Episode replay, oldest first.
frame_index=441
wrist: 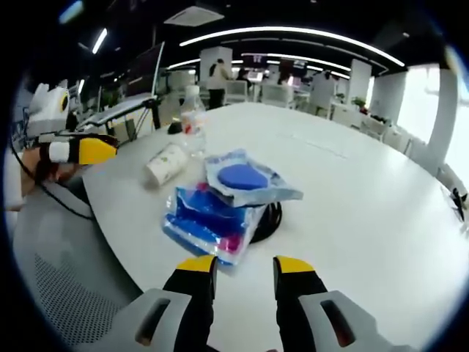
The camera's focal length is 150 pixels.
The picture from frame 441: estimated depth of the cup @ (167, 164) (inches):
10.5
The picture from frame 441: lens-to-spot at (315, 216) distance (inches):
9.5
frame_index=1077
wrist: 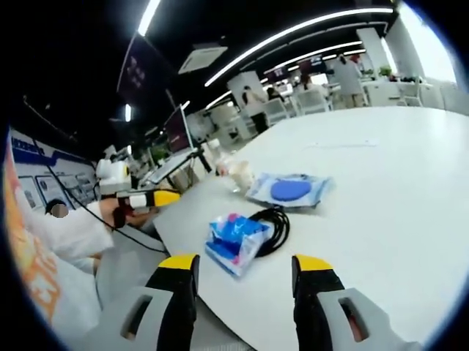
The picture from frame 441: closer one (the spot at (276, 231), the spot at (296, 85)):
spot at (276, 231)
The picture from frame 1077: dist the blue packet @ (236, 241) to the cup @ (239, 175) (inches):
7.8
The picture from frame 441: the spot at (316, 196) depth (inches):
11.1
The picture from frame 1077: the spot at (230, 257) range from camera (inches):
10.3
